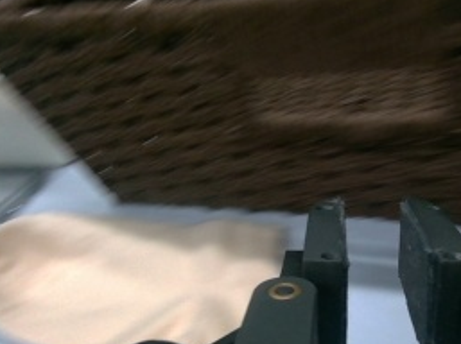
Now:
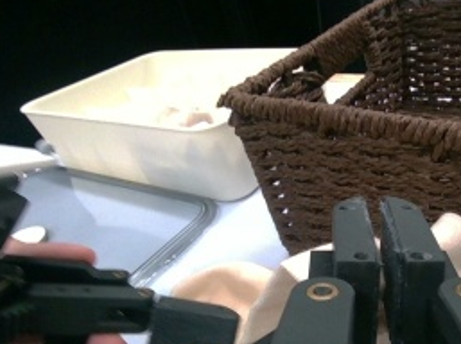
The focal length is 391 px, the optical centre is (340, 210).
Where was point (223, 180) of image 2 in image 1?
[44, 141]
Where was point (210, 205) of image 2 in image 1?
[42, 174]
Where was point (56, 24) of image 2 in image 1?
out of view
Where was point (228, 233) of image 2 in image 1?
[58, 196]
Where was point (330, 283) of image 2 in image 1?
on the gripper
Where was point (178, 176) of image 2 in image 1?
out of view
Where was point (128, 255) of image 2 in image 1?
out of view
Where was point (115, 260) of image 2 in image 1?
out of view
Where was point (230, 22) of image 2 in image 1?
out of view
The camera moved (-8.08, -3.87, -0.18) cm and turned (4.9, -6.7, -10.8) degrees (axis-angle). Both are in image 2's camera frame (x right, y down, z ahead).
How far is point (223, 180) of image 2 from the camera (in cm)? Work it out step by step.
Match in image 1: (44, 141)
Lens distortion: small
Without the rotation = (44, 141) rotated by (-4.9, 6.7, 10.8) degrees = (127, 133)
Shift in x = 127 - 223 = -96 px
Pixels from centre = 127 - 340 = -213 px
Depth = (focal length · move right - pixels from centre · move ahead) / shift = (391 · (-8.08) - (-213) · (-0.18)) / (-96) = (-3159.28 - 38.34) / (-96) = -3197.62 / (-96) = 33.3 cm
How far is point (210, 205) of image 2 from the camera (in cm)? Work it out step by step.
Match in image 1: (42, 174)
Lens distortion: small
Without the rotation = (42, 174) rotated by (-4.9, 6.7, 10.8) degrees = (118, 162)
Shift in x = 118 - 210 = -92 px
Pixels from centre = 118 - 340 = -222 px
Depth = (focal length · move right - pixels from centre · move ahead) / shift = (391 · (-8.08) - (-222) · (-0.18)) / (-92) = (-3159.28 - 39.96) / (-92) = -3199.24 / (-92) = 34.8 cm
